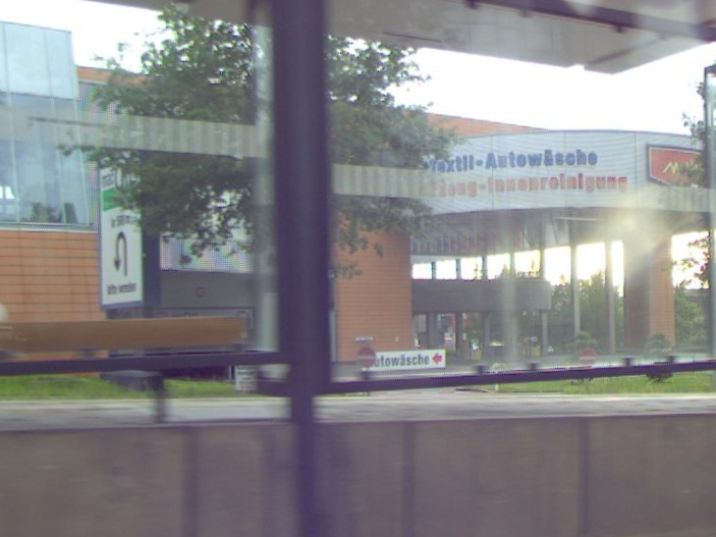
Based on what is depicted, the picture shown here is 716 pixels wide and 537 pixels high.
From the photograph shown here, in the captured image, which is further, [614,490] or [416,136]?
[416,136]

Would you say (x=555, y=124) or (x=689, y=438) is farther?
(x=555, y=124)

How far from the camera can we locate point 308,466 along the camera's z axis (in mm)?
5002

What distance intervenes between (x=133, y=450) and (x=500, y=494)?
6.90 ft

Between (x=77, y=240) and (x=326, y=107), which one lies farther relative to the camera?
(x=77, y=240)

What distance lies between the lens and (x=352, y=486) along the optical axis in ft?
17.1

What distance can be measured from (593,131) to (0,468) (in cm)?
6306

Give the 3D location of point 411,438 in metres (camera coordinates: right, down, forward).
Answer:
(0.29, 0.88, 5.37)

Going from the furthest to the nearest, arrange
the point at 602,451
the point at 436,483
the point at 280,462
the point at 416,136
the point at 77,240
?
1. the point at 77,240
2. the point at 416,136
3. the point at 602,451
4. the point at 436,483
5. the point at 280,462

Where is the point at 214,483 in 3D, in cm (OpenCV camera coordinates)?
(-68, 99, 481)

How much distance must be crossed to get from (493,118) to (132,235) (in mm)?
49953

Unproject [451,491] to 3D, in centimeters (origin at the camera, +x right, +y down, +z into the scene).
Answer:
(52, 118, 546)

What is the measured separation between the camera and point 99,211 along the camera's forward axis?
3415 cm

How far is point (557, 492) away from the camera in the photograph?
5823 mm

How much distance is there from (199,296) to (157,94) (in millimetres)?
40109

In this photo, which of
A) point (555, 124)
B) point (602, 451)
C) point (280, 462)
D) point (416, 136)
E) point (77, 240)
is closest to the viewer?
point (280, 462)

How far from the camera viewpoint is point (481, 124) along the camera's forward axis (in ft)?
252

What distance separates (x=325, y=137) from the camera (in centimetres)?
509

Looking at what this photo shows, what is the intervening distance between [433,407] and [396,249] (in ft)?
215

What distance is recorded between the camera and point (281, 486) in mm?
5035

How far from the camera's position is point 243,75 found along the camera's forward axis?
18.1 feet

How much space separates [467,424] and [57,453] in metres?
2.17

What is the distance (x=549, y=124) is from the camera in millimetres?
64426
